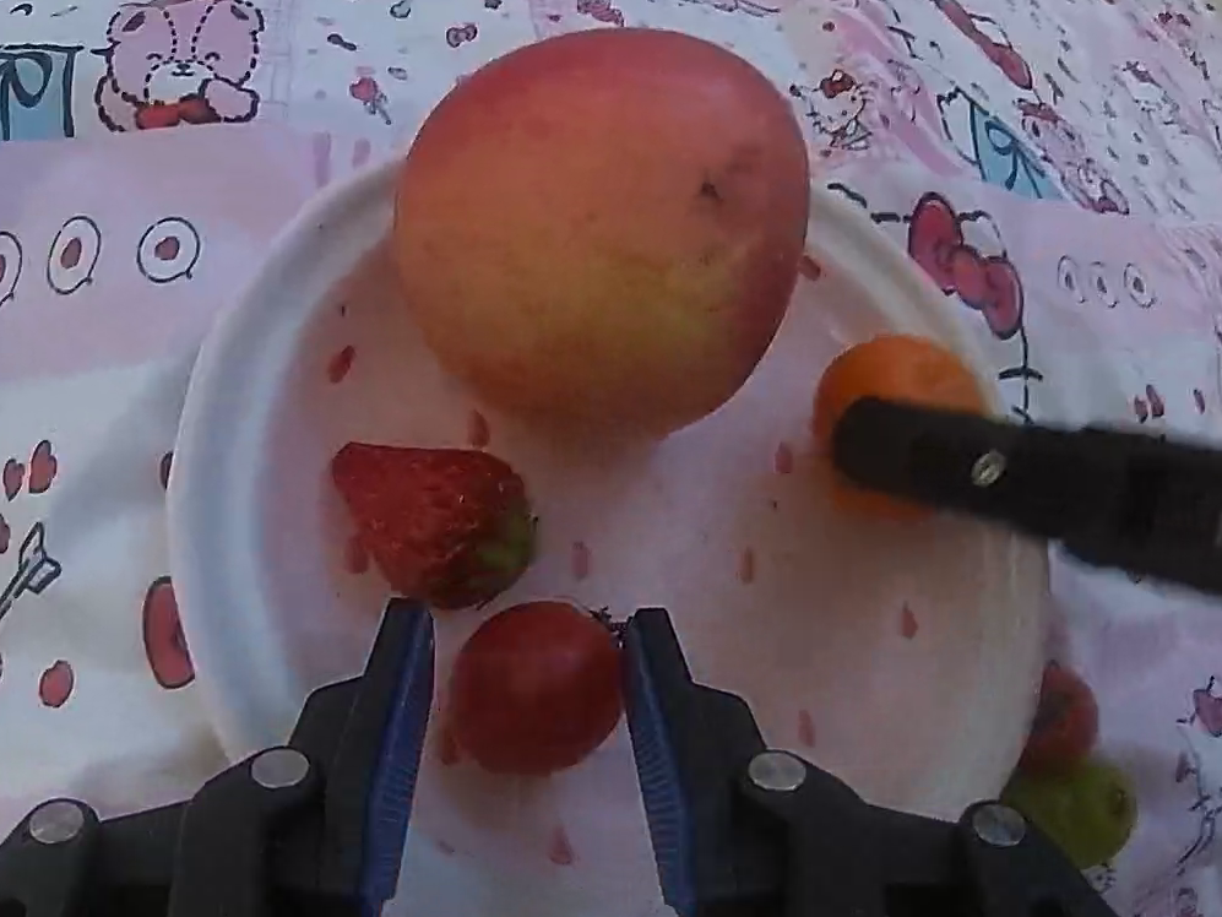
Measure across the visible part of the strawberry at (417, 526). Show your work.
Actual size ≈ 3.7 cm
Opposite edges: (344, 522), (535, 534)
Size in the image = √((535 − 344)² + (534 − 522)²) = 191 px
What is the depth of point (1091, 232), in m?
0.218
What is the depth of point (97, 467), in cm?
13.5
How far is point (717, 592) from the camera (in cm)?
16.4
